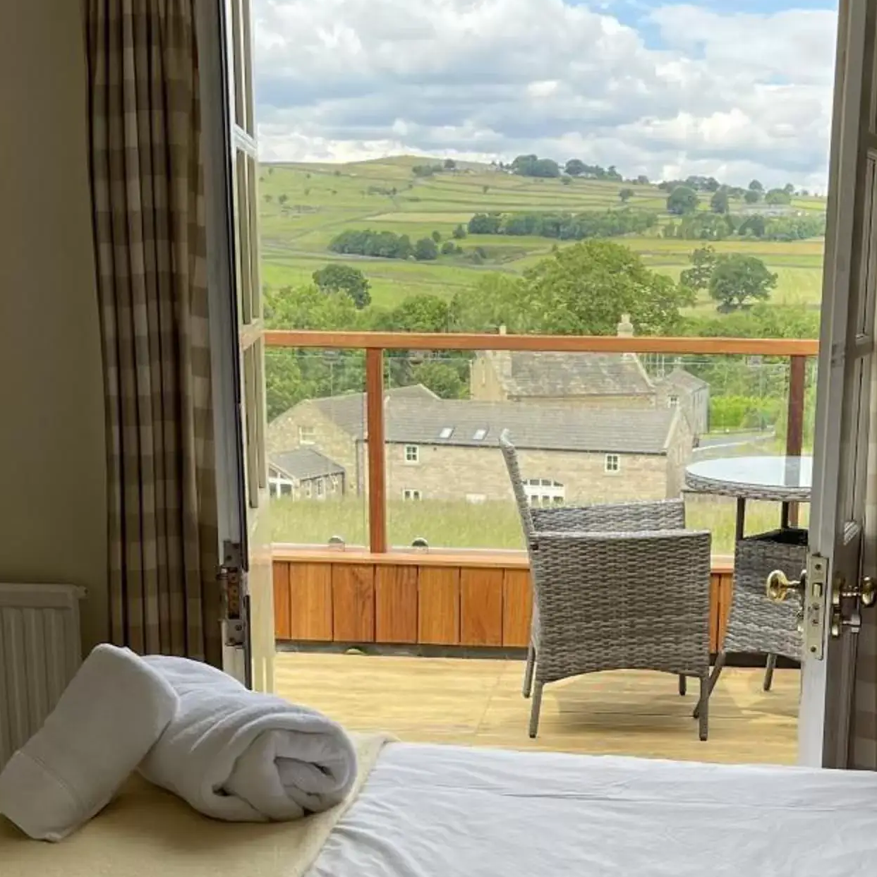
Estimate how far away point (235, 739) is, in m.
2.266
